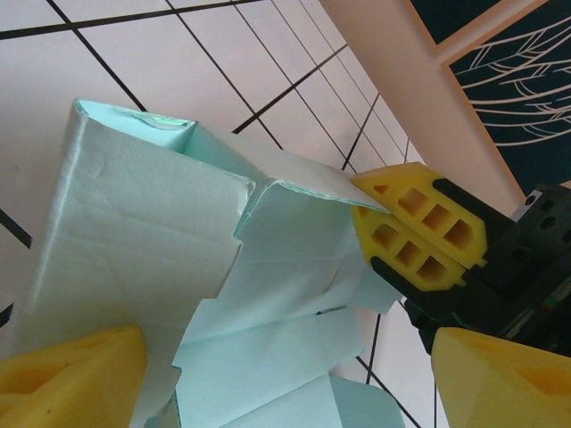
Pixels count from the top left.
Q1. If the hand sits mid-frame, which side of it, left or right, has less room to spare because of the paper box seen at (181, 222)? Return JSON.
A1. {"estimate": "left"}

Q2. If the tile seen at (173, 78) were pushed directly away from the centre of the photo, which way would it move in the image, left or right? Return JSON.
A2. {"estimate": "left"}

